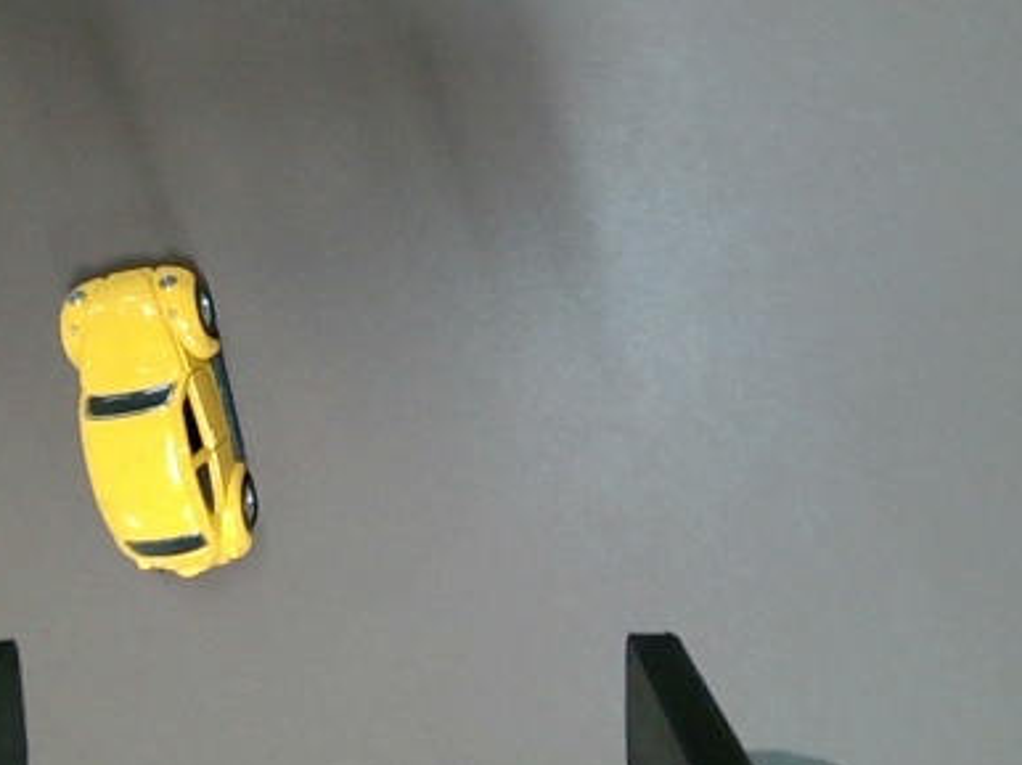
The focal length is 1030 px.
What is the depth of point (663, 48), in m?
0.304
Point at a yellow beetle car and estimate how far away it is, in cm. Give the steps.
Location: (139, 326)
Edges: (124, 272), (192, 574)
Size in the image = √((192 − 124)² + (574 − 272)²) = 310 px
True size ≈ 10.1 cm
Distance = focal length × true size ÷ size in the image = 1030 × 10.1 ÷ 310 = 33.6 cm
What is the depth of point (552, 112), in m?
0.311
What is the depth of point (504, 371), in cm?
33.1
